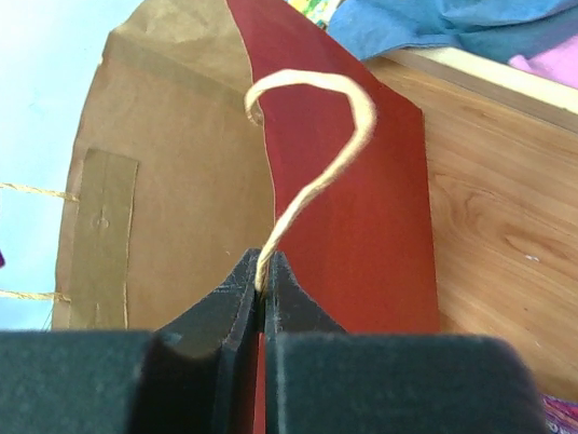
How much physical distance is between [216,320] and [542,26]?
0.356 m

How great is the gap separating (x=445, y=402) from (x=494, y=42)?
388mm

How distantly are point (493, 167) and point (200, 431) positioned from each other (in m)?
0.372

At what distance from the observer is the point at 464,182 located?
1.240 ft

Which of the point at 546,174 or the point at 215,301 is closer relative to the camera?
the point at 215,301

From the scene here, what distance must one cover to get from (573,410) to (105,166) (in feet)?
1.151

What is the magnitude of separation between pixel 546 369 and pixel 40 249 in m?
0.780

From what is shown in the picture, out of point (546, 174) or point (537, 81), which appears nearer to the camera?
point (537, 81)

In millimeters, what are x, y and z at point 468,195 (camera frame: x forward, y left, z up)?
(374, -160, 19)

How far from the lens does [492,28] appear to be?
1.130ft

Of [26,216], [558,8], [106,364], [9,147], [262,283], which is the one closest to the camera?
[106,364]

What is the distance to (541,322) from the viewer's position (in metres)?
0.323

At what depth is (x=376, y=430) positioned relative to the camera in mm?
29

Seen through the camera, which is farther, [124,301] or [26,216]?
[26,216]

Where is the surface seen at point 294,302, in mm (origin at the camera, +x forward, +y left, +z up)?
(96, -1, -19)

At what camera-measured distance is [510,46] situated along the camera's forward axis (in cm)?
34.1

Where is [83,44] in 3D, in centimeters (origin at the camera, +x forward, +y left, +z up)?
(62.7, 31.5, 26.4)

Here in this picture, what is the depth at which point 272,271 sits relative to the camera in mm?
120

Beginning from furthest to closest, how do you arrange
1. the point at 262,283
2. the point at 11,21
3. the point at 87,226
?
the point at 11,21
the point at 87,226
the point at 262,283

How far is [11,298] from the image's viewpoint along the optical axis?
76.1cm

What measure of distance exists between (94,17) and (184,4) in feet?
1.494

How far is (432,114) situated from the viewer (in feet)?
1.344

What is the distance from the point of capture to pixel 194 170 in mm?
282
